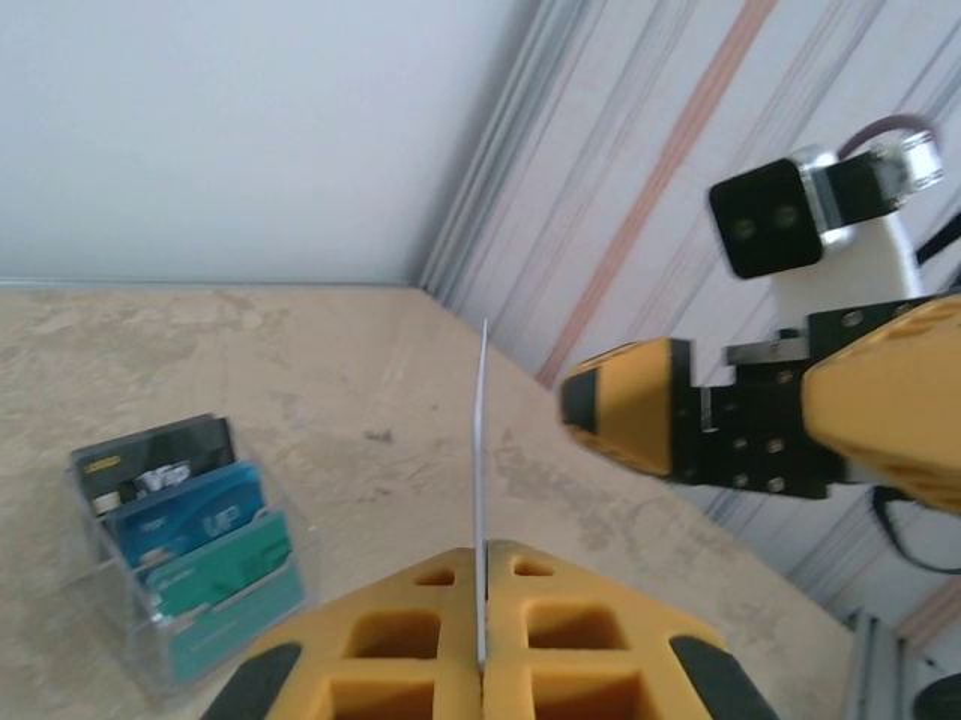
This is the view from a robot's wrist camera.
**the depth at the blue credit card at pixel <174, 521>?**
The blue credit card at pixel <174, 521> sits about 31.7 cm away.

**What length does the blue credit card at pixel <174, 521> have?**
8.6 cm or so.

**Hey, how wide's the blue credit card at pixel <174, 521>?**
About 3.5 cm across.

